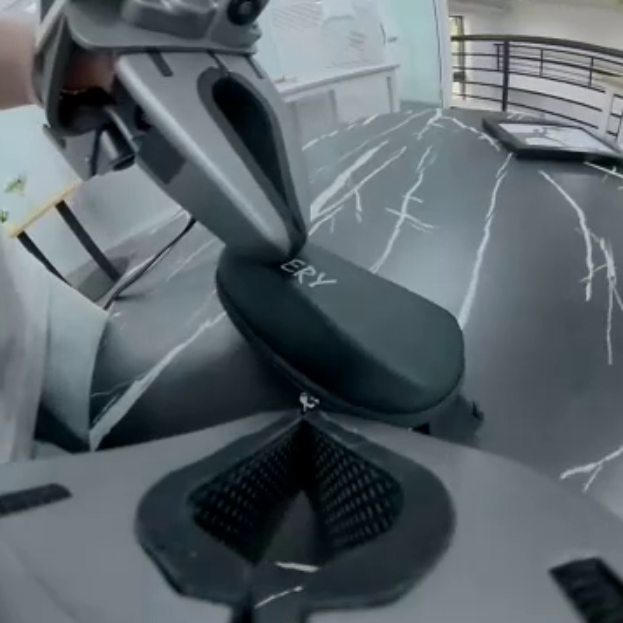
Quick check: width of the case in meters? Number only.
0.057
